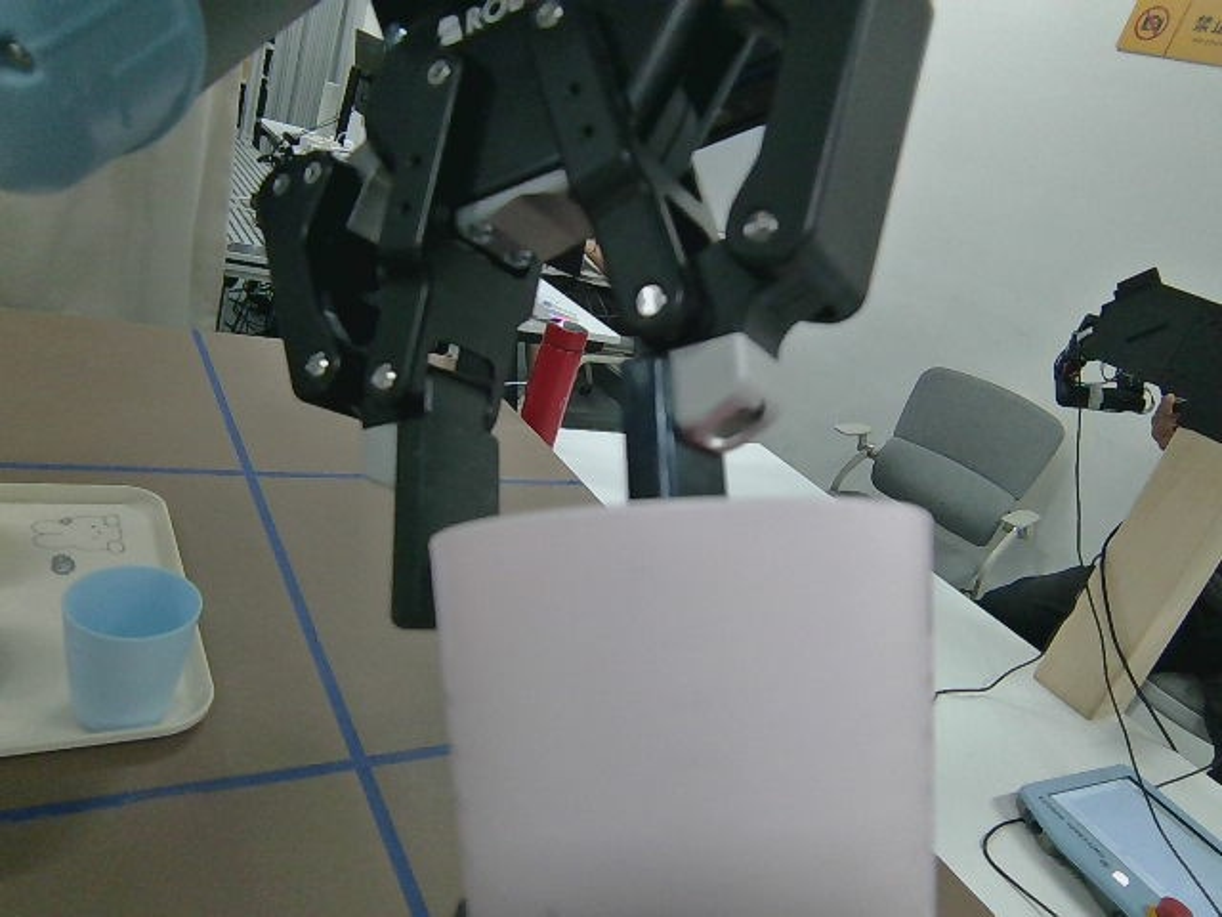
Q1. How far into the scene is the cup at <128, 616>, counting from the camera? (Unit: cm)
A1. Close to 56.5cm.

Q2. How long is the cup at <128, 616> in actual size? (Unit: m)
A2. around 0.099m

